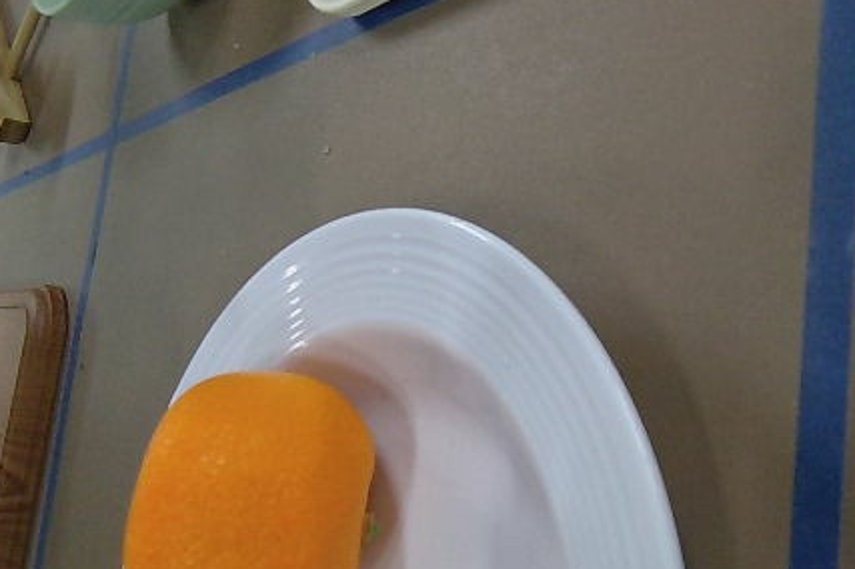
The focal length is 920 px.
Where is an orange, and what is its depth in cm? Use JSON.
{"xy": [251, 495], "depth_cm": 22.8}
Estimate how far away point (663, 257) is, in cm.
21.9
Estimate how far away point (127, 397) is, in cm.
41.8
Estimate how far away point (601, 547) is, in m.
0.177
